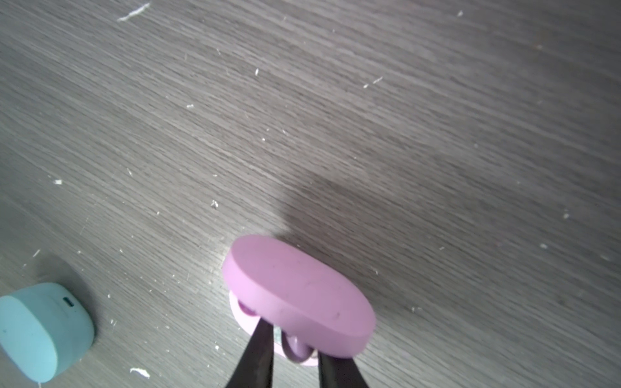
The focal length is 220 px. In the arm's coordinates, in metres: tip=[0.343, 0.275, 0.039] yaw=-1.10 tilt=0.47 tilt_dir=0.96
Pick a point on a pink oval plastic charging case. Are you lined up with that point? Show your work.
Pink oval plastic charging case: at (283, 287)
Spot straight below the gripper: (311, 292)
Error right in the image ≈ -0.001 m
Error up in the image ≈ 0.023 m
Image right, in the arm's axes = (cos(yaw), sin(yaw)) = (cos(-1.10), sin(-1.10)) = (0.454, -0.891)
Image up, in the arm's axes = (-sin(yaw), cos(yaw)) = (0.891, 0.454)
Move = error right × image right + error up × image up = -0.001 × (0.454, -0.891) + 0.023 × (0.891, 0.454) = (0.020, 0.011) m
Target = tip + move = (0.343, 0.275) + (0.020, 0.011) = (0.363, 0.286) m
Distance to move = √(0.020² + 0.011²) = 0.023 m
Lined up (within 0.02 m)? 0.023 ≥ 0.02, so no
